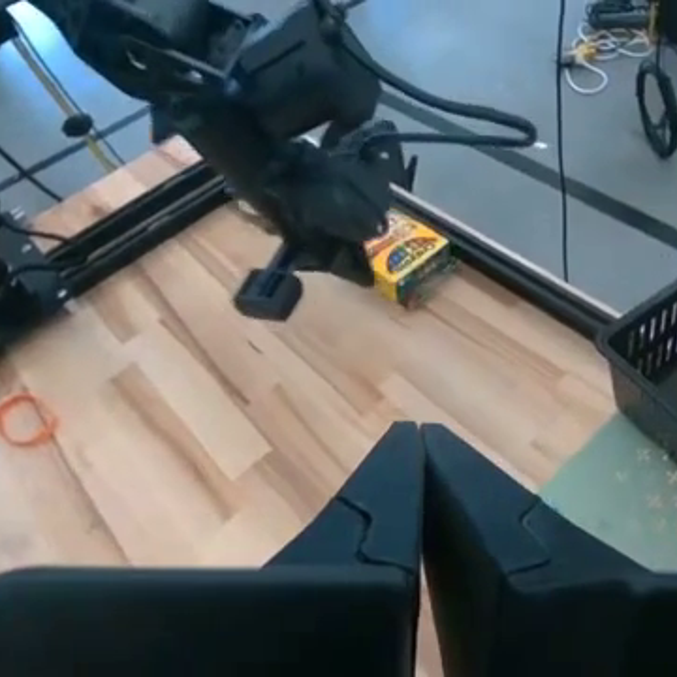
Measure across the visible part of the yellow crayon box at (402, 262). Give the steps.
True span ≈ 7.9 cm
Edge pixels: (380, 290), (430, 228)
Apparent span = √((430 - 380)² + (290 - 228)²) = 80 px
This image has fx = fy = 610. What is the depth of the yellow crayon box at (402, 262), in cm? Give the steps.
Distance = focal length · true span / apparent span = 610 · 7.9 / 80 = 60.2 cm
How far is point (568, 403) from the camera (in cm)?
47.9
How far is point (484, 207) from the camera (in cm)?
191.8
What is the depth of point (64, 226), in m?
0.74
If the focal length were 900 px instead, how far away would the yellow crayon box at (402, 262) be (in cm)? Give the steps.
Distance = focal length · true span / apparent span = 900 · 7.9 / 80 = 88.9 cm
